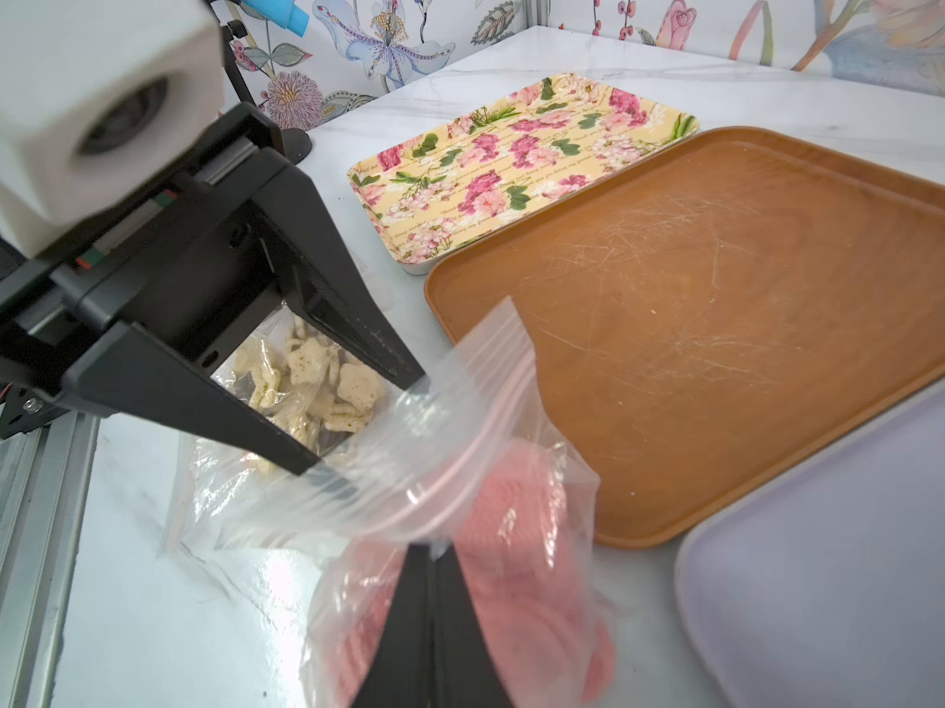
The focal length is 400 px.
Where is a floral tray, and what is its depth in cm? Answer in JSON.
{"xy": [445, 187], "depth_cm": 40.4}
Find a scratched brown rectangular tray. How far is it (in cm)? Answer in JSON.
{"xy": [763, 284], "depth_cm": 24.3}
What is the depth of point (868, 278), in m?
0.229
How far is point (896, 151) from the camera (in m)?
0.291
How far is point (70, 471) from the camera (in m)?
0.286
